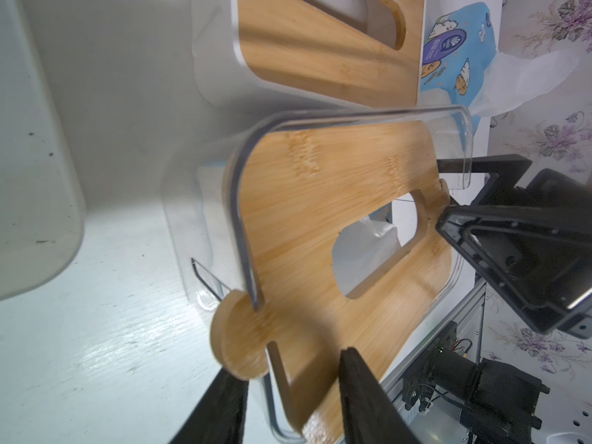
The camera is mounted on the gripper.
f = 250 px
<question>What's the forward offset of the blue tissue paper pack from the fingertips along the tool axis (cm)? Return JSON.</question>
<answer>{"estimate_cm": 25.5}</answer>
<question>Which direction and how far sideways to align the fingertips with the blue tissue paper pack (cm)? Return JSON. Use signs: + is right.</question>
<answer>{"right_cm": 17.6}</answer>
